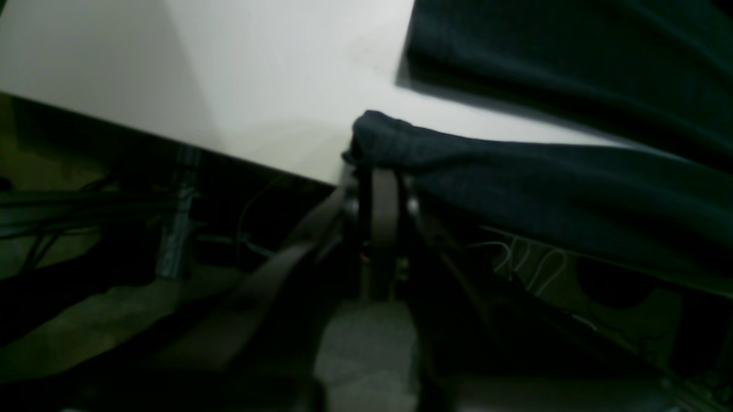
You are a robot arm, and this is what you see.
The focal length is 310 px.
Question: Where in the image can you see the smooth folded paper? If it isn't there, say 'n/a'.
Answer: n/a

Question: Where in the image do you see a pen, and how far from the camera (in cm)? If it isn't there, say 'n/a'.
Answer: n/a

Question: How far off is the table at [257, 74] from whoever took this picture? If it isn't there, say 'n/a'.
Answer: 17.3 centimetres

